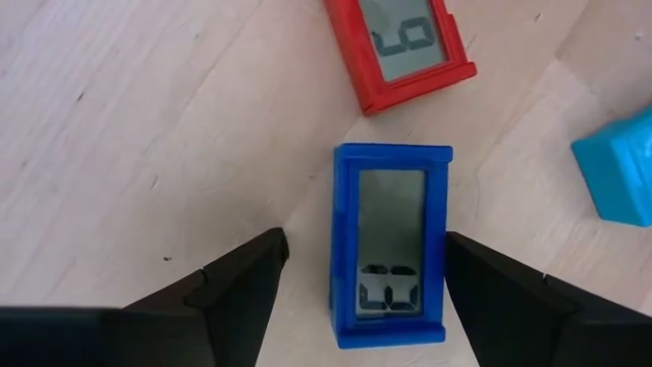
Question: If one person said the blue clock is left of the blue block at (614, 152) and another said the blue block at (614, 152) is left of the blue clock, which claim would be right, the first claim or the second claim?
Options: the first claim | the second claim
Answer: the first claim

Question: Were this image turned on its side clockwise, would the blue block at (614, 152) be shown above or below the blue clock?
Options: above | below
Answer: below

